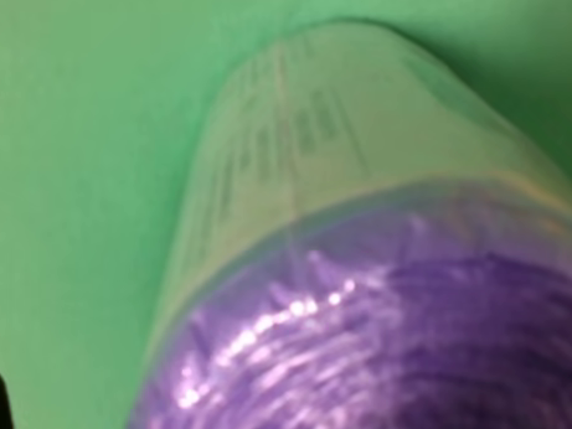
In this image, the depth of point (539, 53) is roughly 18 cm.
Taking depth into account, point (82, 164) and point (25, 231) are 2 cm apart.
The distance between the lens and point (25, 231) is 19 cm.
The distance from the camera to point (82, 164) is 18 cm.
